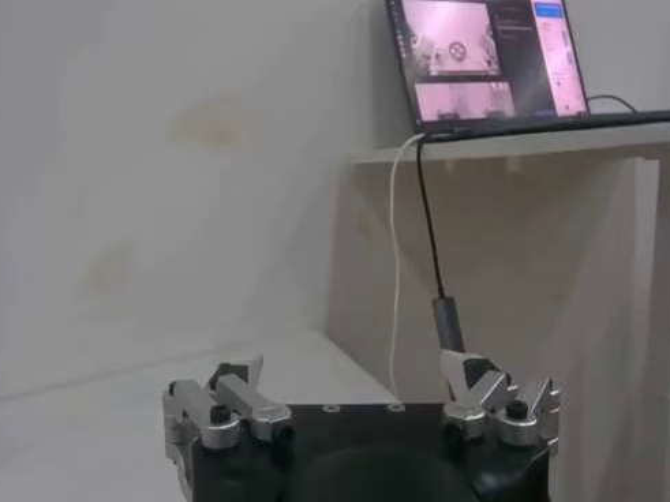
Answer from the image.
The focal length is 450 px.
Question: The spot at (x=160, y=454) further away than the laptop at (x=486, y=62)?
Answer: nope

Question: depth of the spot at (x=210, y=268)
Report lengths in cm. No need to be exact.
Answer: 63 cm

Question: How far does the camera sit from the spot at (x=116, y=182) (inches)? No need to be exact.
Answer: 23 in

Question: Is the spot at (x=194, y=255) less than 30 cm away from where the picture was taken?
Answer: nope

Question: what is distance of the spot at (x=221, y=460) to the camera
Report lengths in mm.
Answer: 135 mm

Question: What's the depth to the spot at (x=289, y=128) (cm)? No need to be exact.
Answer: 65 cm

